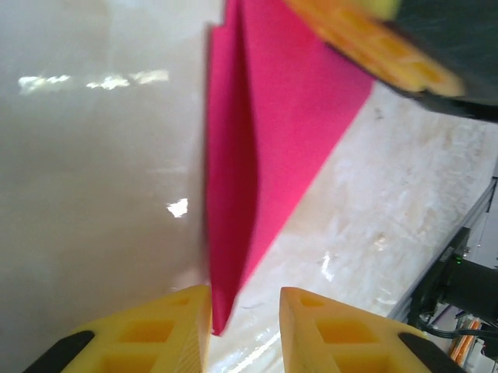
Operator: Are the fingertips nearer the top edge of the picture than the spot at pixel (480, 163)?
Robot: No.
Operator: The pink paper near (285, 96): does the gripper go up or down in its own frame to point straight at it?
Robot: Up.
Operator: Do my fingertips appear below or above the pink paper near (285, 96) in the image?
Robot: Below.
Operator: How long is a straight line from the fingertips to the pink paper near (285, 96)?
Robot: 2.7 inches.
